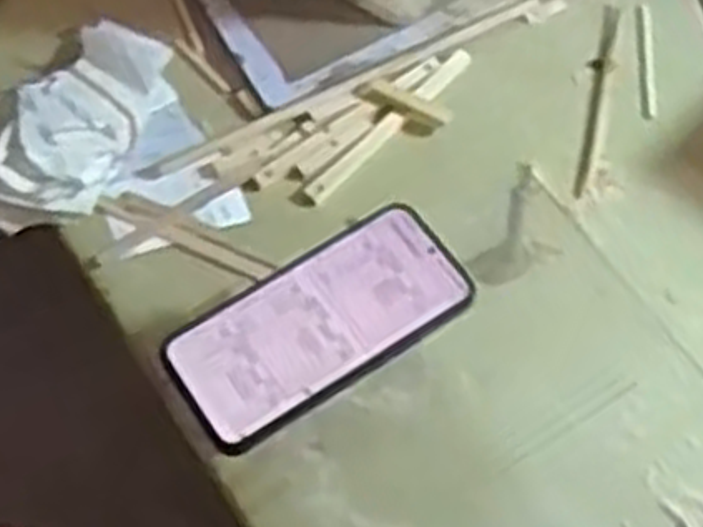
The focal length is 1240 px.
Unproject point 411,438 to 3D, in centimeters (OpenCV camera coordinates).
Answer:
(3.7, 10.8, 77.6)

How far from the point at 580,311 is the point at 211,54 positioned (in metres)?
0.33

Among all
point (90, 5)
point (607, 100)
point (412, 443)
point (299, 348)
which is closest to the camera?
point (299, 348)

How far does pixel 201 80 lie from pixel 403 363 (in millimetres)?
265

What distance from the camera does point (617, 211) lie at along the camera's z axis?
33.16 inches

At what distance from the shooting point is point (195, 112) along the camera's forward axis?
89.4 cm

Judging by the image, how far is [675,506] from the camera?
74.6 cm

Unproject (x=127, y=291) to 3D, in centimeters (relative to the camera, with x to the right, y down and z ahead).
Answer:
(-14.9, 1.9, 83.2)

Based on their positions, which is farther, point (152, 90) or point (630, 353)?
point (152, 90)

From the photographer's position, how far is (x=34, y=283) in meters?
1.70

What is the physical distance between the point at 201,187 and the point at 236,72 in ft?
0.31

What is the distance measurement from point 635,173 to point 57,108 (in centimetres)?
40.2

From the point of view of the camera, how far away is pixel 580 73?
2.898 feet

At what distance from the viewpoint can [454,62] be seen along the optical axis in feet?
2.93

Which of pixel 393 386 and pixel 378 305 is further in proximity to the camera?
pixel 393 386

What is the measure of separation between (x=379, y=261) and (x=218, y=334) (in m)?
0.10

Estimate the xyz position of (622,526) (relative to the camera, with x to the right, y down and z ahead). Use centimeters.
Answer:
(16.1, 15.6, 74.7)

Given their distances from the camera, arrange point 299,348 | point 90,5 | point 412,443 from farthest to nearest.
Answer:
point 90,5, point 412,443, point 299,348

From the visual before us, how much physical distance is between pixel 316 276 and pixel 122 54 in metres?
0.29

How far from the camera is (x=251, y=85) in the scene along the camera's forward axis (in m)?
0.90

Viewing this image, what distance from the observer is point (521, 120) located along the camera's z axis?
871 millimetres

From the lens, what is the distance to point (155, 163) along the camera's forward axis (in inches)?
34.41

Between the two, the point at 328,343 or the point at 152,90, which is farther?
the point at 152,90
